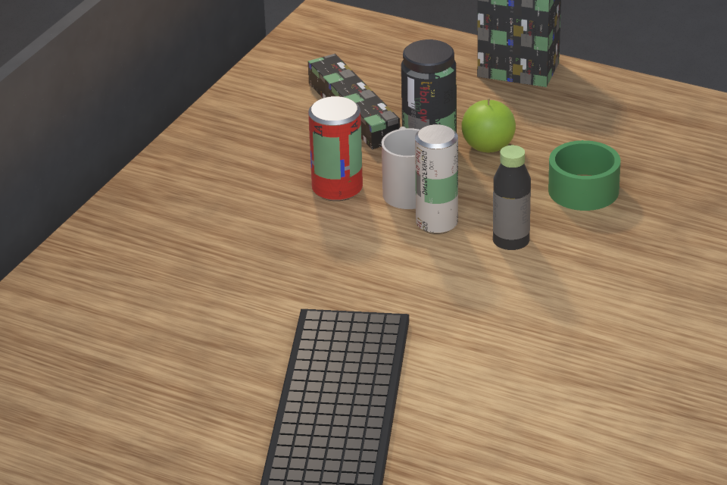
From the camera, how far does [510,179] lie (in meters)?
2.67

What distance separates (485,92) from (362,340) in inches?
23.71

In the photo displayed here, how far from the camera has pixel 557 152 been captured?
2818mm

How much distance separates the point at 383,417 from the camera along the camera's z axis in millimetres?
2445

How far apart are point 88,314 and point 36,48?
388mm

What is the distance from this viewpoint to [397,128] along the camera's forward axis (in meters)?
2.92

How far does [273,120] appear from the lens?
2990 mm

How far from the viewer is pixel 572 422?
8.046 ft

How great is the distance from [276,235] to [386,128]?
0.25 m

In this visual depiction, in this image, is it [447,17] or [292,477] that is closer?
[292,477]

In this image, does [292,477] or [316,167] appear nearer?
[292,477]

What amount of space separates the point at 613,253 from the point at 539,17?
0.42m

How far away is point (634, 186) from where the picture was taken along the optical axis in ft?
9.30

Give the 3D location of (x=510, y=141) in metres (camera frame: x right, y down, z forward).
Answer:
(0.193, -0.133, 2.892)

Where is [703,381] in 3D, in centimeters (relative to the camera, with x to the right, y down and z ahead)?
(38.8, 15.9, 250.6)

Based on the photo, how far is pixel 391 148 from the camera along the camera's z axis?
282.0cm

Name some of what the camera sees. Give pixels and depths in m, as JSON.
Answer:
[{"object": "keyboard", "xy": [338, 399], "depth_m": 2.469}, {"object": "bottle", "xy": [511, 200], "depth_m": 2.683}]

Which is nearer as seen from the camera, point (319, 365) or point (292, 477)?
point (292, 477)
